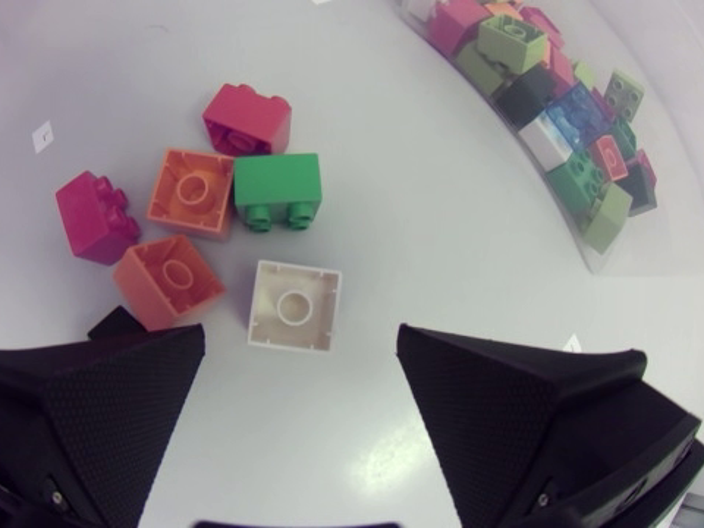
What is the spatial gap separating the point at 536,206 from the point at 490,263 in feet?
0.175

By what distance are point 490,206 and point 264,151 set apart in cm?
12.1

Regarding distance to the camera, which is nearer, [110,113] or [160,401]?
[160,401]

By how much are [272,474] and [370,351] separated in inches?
2.93

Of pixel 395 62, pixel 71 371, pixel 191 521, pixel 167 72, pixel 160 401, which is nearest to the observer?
pixel 71 371

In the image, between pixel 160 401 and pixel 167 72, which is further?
pixel 167 72

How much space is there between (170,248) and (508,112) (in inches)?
7.68

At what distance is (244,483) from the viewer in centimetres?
12.5

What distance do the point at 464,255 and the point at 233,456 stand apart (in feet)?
0.479

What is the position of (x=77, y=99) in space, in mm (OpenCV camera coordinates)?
(-158, -97, 127)

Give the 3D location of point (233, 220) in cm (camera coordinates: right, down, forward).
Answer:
(-5.2, -1.9, 14.0)

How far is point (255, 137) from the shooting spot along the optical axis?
0.116 m

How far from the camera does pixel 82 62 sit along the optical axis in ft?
0.425

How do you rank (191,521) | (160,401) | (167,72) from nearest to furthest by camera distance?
(160,401) → (191,521) → (167,72)

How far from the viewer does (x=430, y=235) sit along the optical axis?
16.0cm

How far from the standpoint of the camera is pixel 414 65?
0.174 meters

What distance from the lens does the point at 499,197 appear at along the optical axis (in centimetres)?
17.3

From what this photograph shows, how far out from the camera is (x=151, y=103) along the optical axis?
0.452 feet

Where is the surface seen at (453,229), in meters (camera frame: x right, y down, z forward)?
(0.052, -0.017, 0.163)

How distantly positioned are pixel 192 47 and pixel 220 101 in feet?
0.256

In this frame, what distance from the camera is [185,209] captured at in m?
0.121

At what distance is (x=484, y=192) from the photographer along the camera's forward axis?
171 mm

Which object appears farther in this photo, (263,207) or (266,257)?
(266,257)
